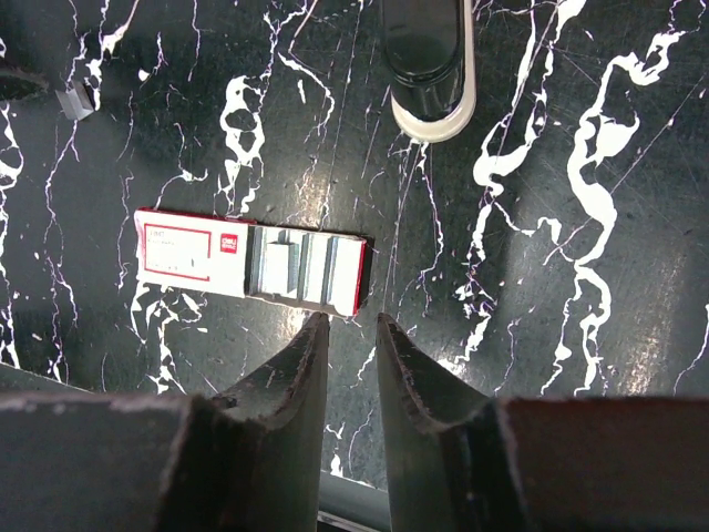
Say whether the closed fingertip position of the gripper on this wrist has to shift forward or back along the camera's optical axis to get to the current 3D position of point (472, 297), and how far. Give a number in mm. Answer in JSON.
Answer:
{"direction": "forward", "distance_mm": 61}

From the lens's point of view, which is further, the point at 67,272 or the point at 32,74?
the point at 67,272

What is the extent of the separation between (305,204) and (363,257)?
42 mm

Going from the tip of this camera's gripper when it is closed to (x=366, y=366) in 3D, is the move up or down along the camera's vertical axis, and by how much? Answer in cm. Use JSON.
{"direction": "down", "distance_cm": 3.1}

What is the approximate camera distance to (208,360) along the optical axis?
9.90 inches

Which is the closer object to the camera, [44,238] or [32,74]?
[32,74]

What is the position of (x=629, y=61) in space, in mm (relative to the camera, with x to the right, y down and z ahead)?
(112, -87, 178)

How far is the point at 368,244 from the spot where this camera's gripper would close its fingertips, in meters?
0.076

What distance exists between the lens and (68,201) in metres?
0.256

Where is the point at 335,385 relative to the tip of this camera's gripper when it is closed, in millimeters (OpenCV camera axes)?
(-11, 43, 86)

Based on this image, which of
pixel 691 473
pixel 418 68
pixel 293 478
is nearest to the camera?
pixel 691 473

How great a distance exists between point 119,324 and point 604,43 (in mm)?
291

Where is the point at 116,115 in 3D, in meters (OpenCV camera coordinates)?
(-0.134, -0.086, 0.239)

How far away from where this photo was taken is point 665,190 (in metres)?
0.183

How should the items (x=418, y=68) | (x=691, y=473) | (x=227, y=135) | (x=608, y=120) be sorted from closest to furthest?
(x=691, y=473) → (x=418, y=68) → (x=608, y=120) → (x=227, y=135)

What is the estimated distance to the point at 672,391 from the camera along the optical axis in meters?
0.196

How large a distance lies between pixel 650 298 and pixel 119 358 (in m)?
0.292

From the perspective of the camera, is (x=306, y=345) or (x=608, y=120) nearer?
(x=306, y=345)

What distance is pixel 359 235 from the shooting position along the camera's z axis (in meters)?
0.218

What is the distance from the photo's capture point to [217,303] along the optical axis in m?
0.244

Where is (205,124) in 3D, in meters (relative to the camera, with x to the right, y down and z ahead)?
(-0.081, -0.077, 0.227)

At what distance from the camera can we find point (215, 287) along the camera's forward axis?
0.229 m

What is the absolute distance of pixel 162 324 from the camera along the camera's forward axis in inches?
10.03

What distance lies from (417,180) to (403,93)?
62 mm

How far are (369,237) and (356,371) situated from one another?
7.2 cm

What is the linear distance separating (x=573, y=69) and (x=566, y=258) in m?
0.082

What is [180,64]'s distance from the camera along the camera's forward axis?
225mm
